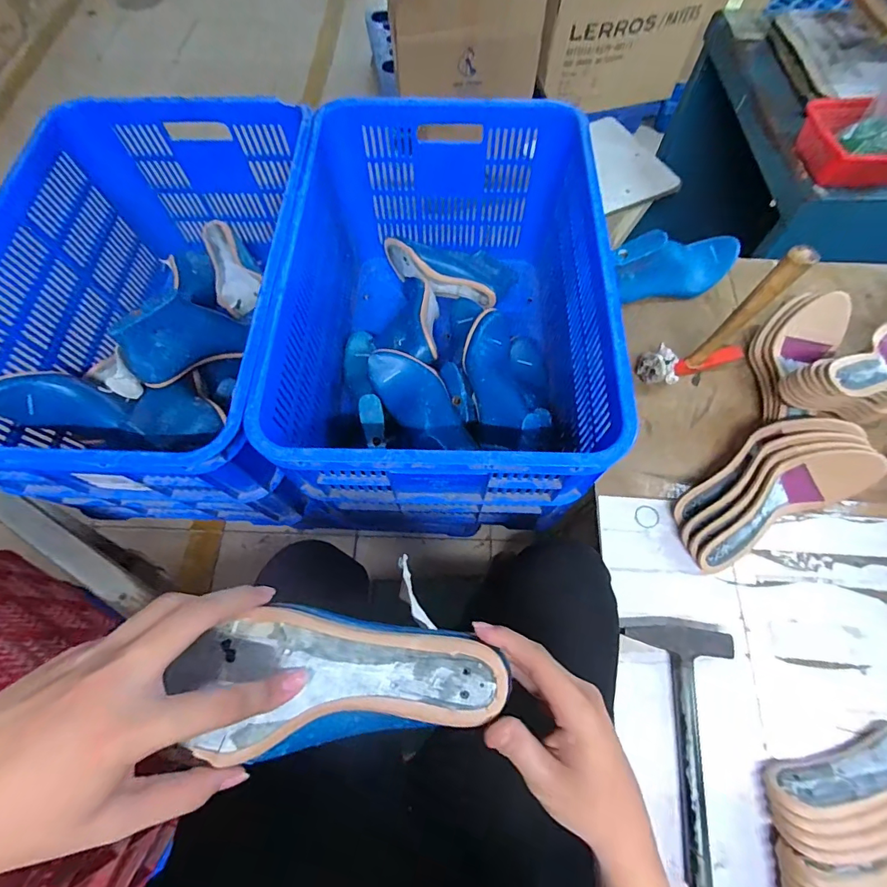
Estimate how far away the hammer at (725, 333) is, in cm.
56.3
